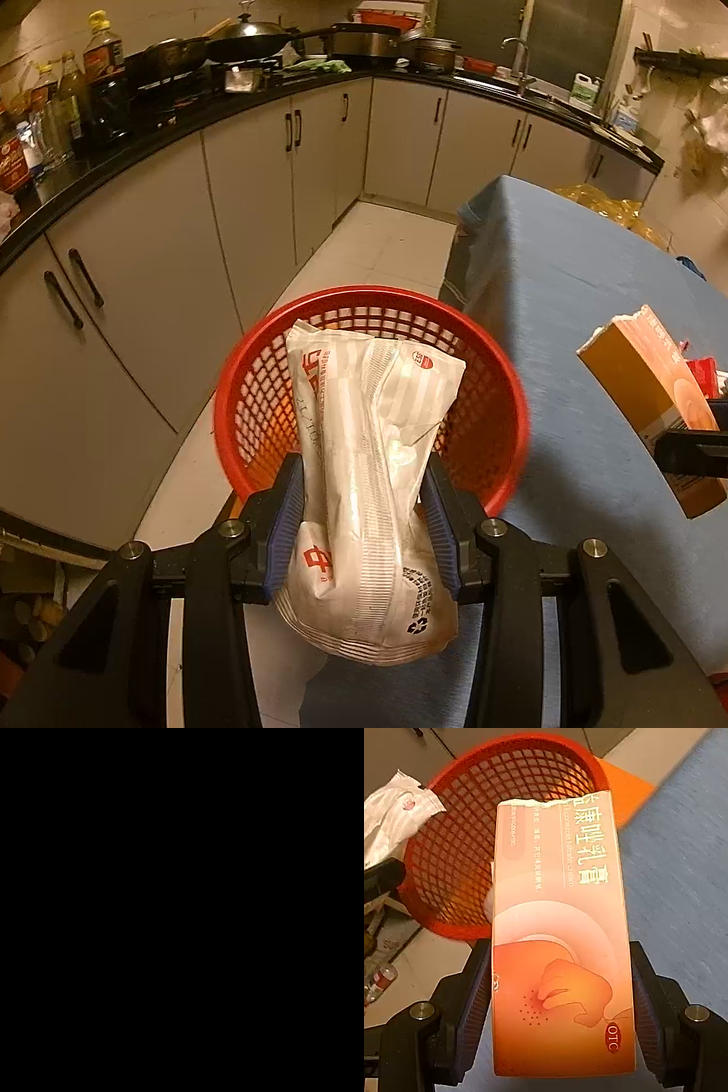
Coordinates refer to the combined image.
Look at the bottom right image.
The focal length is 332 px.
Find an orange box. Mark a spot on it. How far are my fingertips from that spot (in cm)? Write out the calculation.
Where the fingertips would meet: pixel (557, 953), depth ~ 12.9 cm
Orange box: pixel (562, 937), depth ~ 9.9 cm
Ahead = object depth - fingertip depth = 9.9 - 12.9 = -3.0 cm
Right of the fingertips ~ 0.1 cm
Down from the fingertips ~ -1.3 cm
Straight-line distance = sqrt(ahead**2 + right**2 + down**2) = sqrt((-3.0)**2 + 0.1**2 + (-1.3)**2) = 3.3 cm
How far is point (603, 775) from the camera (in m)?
0.25
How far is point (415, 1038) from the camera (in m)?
0.06
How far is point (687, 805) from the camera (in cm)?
22.4
